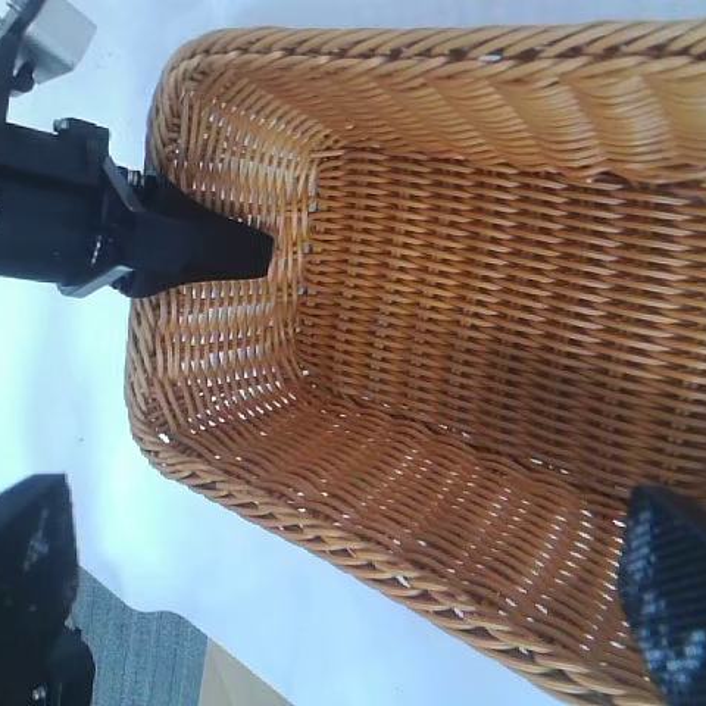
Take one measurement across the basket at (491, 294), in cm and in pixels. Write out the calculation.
Physical span ≈ 19.1 cm
Edges: (469, 28), (469, 644)
Span in pixels = 644 − 28 = 616 px
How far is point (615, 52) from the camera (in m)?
0.203
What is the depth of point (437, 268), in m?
0.329
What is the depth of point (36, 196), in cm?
28.0
